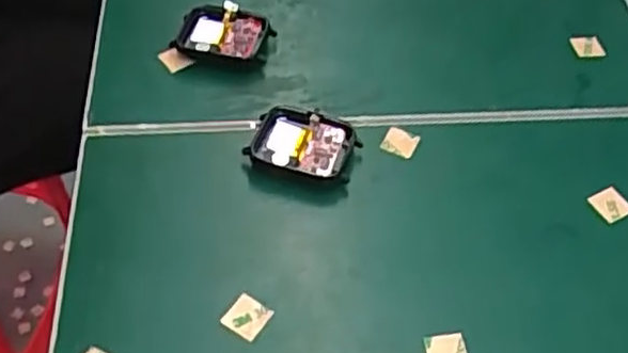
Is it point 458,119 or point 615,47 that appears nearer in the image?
point 458,119

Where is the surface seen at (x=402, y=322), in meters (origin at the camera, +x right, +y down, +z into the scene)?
(0.035, 0.058, 0.291)

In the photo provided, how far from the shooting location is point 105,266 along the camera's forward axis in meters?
0.300

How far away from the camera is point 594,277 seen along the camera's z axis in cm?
30.6

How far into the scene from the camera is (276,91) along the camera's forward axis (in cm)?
36.3

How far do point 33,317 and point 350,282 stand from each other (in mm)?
876

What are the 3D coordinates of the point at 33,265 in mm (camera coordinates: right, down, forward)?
(-413, 130, 1106)

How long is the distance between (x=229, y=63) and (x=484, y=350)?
18.4 cm

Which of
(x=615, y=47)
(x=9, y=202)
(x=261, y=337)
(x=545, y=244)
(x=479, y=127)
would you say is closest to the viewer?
(x=261, y=337)

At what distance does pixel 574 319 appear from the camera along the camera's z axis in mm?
293

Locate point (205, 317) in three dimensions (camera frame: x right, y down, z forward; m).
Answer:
(-0.042, 0.055, 0.289)

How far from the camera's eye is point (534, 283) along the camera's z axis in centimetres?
30.4

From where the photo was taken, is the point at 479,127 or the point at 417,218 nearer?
the point at 417,218

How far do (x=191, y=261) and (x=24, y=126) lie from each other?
0.342m

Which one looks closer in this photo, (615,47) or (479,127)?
(479,127)

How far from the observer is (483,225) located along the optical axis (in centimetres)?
32.1

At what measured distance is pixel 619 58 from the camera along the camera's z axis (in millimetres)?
391

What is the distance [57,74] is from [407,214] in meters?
0.351

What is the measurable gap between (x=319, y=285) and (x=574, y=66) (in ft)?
0.625

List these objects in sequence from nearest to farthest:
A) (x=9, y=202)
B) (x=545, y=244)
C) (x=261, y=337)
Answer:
(x=261, y=337) → (x=545, y=244) → (x=9, y=202)

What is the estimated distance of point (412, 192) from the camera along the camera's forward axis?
33.4cm

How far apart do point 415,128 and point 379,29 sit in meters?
0.068

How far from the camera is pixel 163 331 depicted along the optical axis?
286mm
